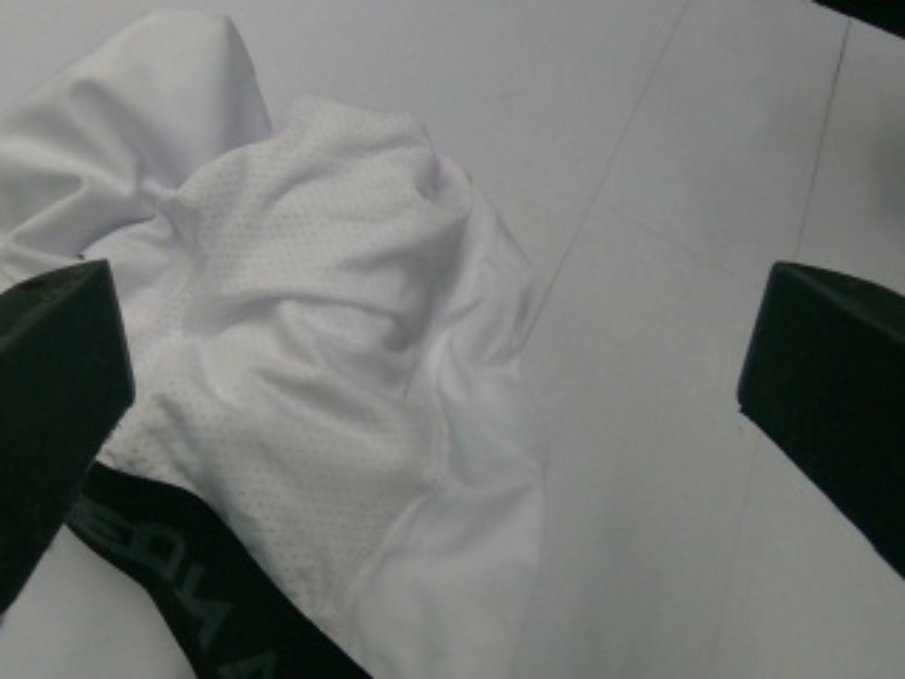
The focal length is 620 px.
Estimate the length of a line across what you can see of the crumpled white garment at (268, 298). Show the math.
True size ≈ 18.4 cm
Opposite edges: (24, 104), (542, 515)
Apparent size = √((542 - 24)² + (515 - 104)²) = 661 px
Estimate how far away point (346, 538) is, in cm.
14.0
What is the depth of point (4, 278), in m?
0.16
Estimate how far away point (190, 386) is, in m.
0.14
